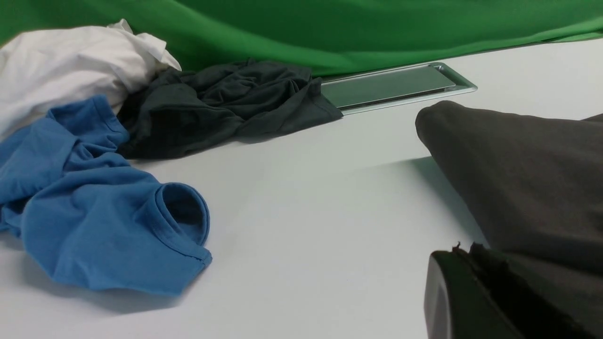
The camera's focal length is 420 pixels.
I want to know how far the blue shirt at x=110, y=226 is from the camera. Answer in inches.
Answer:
It's roughly 13.4 in from the lens.
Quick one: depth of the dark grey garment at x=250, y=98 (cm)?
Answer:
Roughly 51.6 cm.
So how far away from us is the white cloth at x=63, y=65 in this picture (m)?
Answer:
That's 0.461 m.
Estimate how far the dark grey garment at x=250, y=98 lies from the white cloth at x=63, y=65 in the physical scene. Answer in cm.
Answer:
Somewhere around 20.3 cm.
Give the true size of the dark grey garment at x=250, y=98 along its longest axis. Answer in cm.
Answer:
Around 24.4 cm, longest side.
